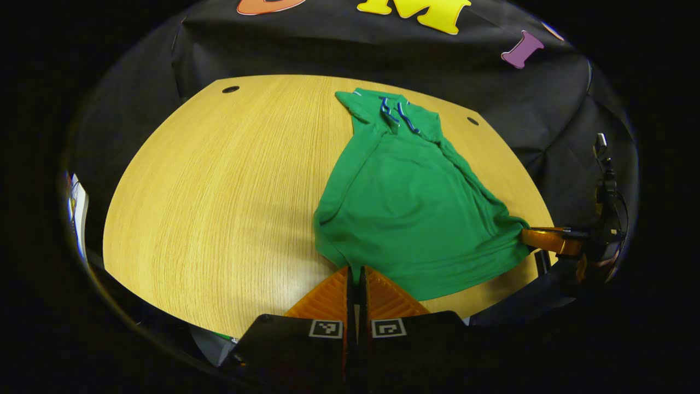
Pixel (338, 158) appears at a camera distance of 26 centimetres.
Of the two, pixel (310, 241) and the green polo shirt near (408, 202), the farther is the green polo shirt near (408, 202).
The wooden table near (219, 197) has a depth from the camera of 19 centimetres.
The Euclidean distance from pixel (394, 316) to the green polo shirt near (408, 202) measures 19 centimetres.
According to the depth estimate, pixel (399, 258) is 19 centimetres from the camera.
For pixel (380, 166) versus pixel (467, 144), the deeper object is pixel (467, 144).
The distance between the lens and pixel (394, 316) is 7 centimetres.
